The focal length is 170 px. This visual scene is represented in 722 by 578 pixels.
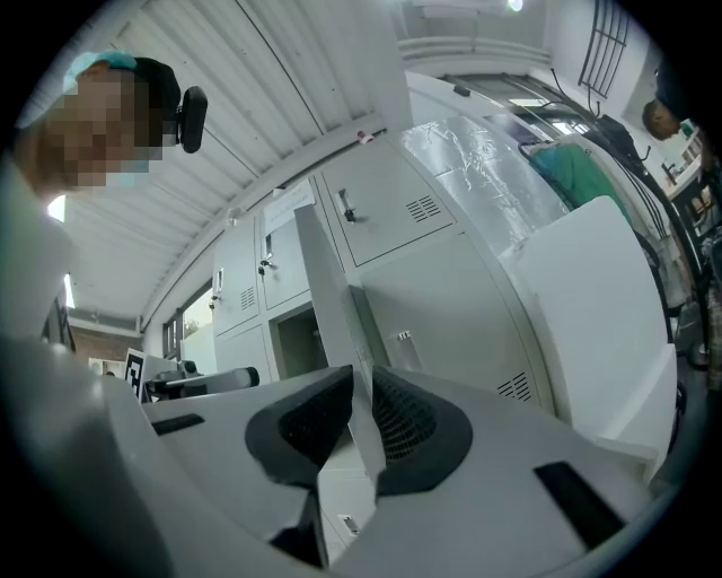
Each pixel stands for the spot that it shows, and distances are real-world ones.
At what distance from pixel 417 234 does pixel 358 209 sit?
7.08 inches

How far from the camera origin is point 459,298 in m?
0.304

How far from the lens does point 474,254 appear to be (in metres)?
0.319

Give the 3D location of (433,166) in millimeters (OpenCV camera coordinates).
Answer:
(223, -369, 435)

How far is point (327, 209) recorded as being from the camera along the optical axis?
47.7 centimetres

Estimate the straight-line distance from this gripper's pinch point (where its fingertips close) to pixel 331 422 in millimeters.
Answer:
37

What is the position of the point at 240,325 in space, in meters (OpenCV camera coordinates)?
(-0.390, 0.126, 0.480)

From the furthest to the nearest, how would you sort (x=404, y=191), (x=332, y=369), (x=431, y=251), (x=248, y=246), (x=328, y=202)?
1. (x=248, y=246)
2. (x=328, y=202)
3. (x=404, y=191)
4. (x=431, y=251)
5. (x=332, y=369)

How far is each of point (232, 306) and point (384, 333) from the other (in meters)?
0.530

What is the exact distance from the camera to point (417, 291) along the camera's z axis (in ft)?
1.077

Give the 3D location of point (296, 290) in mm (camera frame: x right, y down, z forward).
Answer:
(-173, 10, 440)

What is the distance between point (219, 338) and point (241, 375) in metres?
0.535

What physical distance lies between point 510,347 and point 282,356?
539 mm

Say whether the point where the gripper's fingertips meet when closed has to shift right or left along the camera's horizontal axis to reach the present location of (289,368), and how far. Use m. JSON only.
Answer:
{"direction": "left", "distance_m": 0.192}

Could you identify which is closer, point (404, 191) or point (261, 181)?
point (404, 191)

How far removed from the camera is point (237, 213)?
74.1 centimetres

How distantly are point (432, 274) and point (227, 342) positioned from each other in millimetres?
664

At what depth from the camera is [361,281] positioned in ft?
1.175

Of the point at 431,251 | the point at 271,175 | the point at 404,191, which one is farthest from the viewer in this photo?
the point at 271,175

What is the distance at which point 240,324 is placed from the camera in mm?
482

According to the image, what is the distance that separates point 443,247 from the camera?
1.121 feet

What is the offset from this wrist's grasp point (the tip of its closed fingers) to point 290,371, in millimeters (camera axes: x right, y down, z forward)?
(-189, 184, 320)

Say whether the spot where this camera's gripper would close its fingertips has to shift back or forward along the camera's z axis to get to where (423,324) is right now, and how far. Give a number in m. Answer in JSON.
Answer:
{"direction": "forward", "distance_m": 0.202}

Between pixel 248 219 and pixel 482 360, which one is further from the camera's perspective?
pixel 248 219

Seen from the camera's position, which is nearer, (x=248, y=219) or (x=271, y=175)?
(x=248, y=219)

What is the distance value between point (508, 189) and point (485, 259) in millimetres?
311

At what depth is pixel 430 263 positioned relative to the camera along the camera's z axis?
13.35 inches
